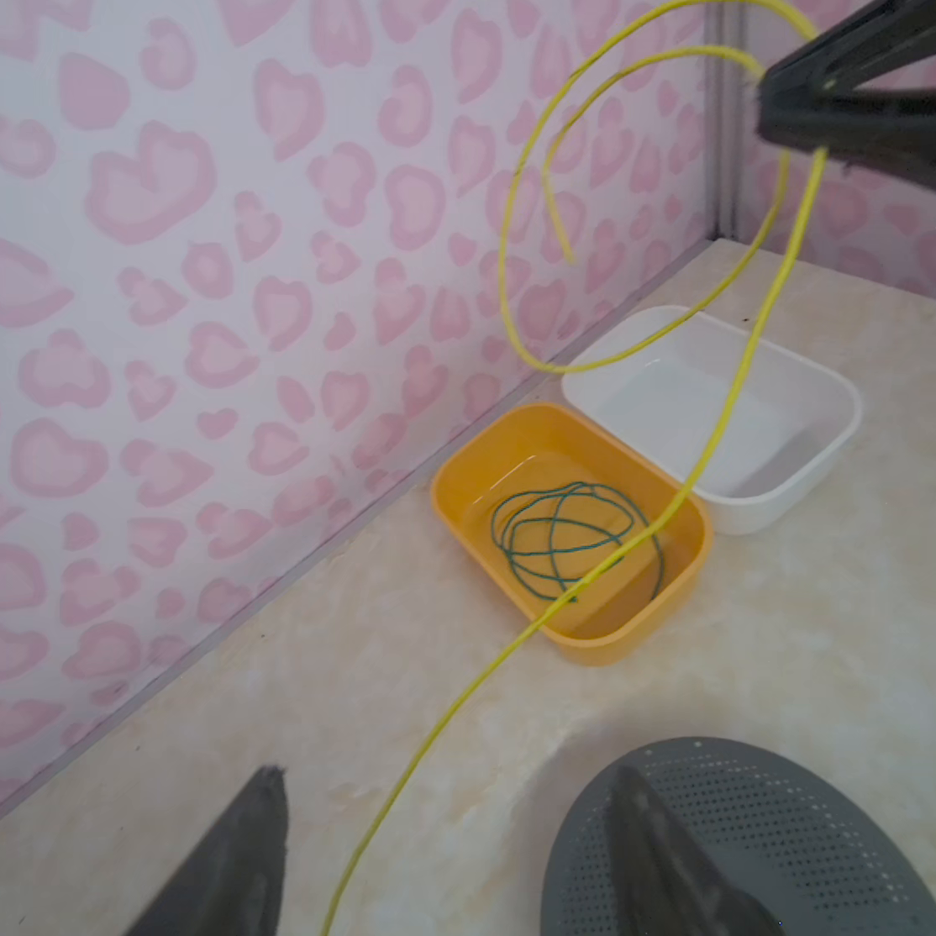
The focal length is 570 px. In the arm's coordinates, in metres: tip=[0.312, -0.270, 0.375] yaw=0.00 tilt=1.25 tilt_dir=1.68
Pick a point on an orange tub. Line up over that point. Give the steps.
Orange tub: pixel (617, 644)
Where the gripper would land: below the picture
Offset right in the picture ≈ 0.037 m
Offset up in the picture ≈ 0.176 m
Picture right, in the arm's axes = (cos(yaw), sin(yaw)) = (cos(0.00), sin(0.00)) = (1.000, 0.000)
Picture up, in the arm's axes = (-sin(yaw), cos(yaw)) = (0.000, 1.000)
Move = offset right × picture right + offset up × picture up = 0.037 × (1.000, 0.000) + 0.176 × (0.000, 1.000) = (0.037, 0.176) m
Target = tip + move = (0.312, -0.270) + (0.037, 0.176) = (0.349, -0.094) m
Length of the move = √(0.037² + 0.176²) = 0.180 m
Lined up already (within 0.02 m)? 0.180 ≥ 0.02, so no
